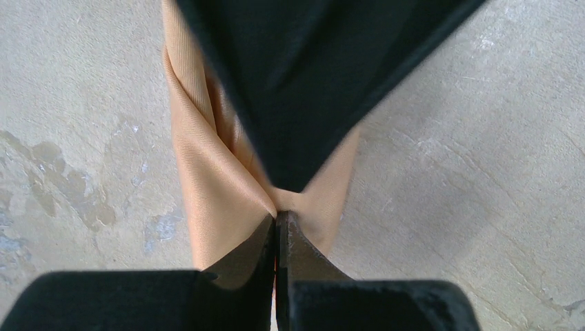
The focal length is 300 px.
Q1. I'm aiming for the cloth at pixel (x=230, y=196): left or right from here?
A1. Left!

